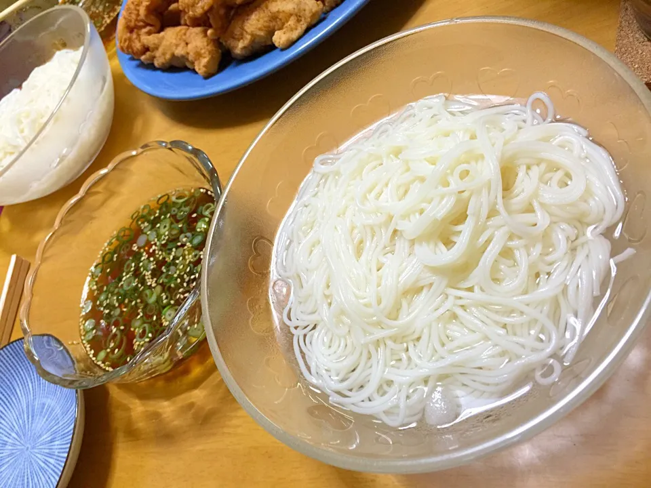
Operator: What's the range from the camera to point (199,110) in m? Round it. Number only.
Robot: 0.41
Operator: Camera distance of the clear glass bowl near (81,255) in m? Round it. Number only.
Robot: 0.37
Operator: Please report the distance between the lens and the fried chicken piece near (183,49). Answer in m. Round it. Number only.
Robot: 0.39
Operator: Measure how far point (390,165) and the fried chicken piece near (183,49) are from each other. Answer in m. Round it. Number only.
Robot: 0.17
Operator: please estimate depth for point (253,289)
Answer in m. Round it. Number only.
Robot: 0.30
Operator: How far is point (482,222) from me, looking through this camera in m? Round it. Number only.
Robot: 0.26
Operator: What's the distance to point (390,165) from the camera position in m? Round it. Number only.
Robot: 0.29
